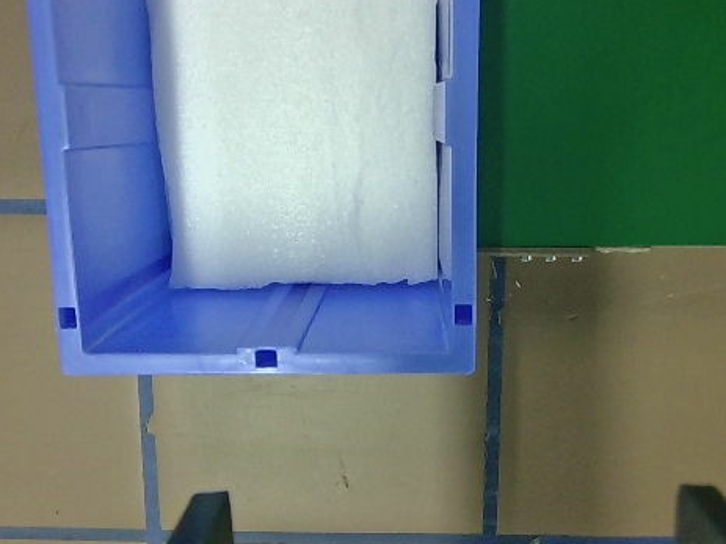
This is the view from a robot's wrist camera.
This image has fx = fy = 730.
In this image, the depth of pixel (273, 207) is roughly seventeen inches.
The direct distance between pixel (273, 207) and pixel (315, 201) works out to one inch.
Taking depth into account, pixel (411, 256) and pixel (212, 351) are five inches apart.
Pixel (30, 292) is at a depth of nineteen inches.
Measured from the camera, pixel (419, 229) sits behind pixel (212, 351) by three inches.
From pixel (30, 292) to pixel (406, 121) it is eleven inches.
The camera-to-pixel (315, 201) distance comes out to seventeen inches.
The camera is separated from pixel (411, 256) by seventeen inches.
